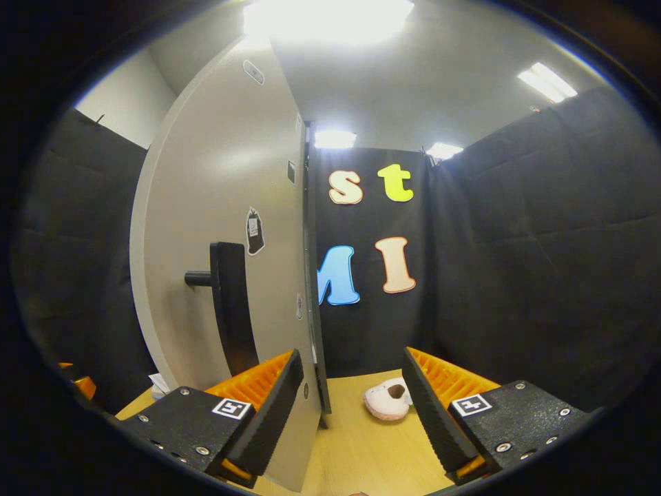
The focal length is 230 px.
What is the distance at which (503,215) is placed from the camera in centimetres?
66.9

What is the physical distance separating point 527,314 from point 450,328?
39.7 cm

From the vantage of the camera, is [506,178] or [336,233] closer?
[506,178]

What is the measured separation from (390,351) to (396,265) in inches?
18.80

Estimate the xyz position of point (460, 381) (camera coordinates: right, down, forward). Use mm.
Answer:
(66, 80, 81)

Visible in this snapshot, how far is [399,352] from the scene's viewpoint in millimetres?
917

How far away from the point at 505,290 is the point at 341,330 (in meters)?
0.725

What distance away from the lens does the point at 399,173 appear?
1144 mm

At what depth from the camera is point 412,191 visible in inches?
43.93

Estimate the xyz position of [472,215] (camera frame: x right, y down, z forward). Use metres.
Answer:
(0.630, -0.168, 0.829)

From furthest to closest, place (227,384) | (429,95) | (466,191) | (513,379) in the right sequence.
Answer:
(429,95), (466,191), (513,379), (227,384)

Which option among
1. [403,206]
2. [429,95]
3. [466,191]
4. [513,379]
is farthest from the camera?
[429,95]

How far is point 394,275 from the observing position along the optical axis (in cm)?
100.1

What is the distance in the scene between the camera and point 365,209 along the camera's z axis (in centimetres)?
107.7

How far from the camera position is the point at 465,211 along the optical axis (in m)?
0.871

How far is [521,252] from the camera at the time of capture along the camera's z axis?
583mm

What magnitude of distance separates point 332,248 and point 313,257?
0.596 metres

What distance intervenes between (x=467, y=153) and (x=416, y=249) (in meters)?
0.624

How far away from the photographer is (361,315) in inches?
37.53

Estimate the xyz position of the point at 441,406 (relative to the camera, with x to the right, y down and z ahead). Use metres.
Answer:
(0.048, 0.082, 0.065)

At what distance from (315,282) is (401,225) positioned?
77.8cm

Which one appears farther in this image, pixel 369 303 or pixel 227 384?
pixel 369 303

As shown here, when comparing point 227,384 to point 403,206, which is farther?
point 403,206
